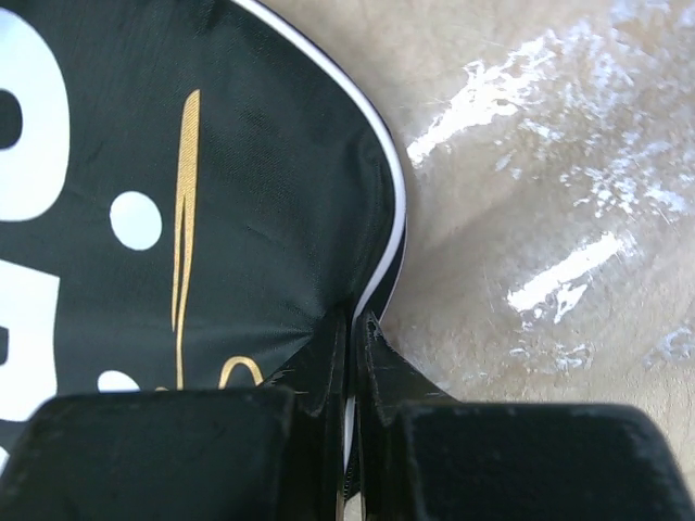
**Question:** If you measured from the camera, would the spot at pixel column 599, row 134 or the spot at pixel column 109, row 482 be closer? Format: JSON
**Answer:** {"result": "spot at pixel column 109, row 482"}

**Question:** The spot at pixel column 83, row 380 and the spot at pixel column 665, row 165: which one is nearer to the camera? Format: JSON
**Answer:** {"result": "spot at pixel column 665, row 165"}

**Question:** I wonder if the spot at pixel column 390, row 39 is further away from the camera than the spot at pixel column 50, row 219. Format: JSON
**Answer:** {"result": false}

